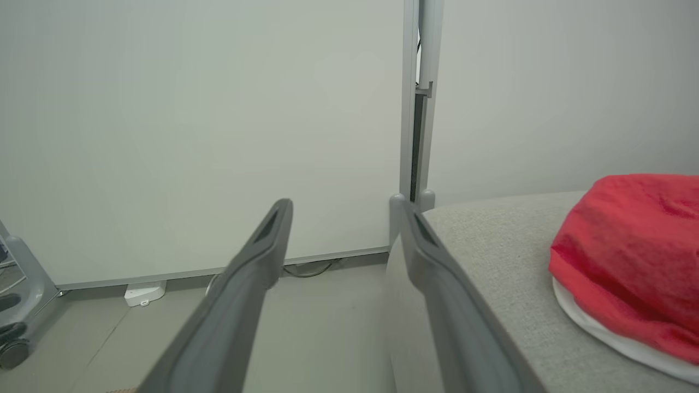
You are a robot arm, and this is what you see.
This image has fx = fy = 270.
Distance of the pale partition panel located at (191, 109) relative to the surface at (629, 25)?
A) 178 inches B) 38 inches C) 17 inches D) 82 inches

B) 38 inches

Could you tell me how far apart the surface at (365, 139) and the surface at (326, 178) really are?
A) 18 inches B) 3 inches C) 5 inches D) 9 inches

C) 5 inches

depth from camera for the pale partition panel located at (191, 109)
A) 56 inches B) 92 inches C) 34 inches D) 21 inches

D) 21 inches

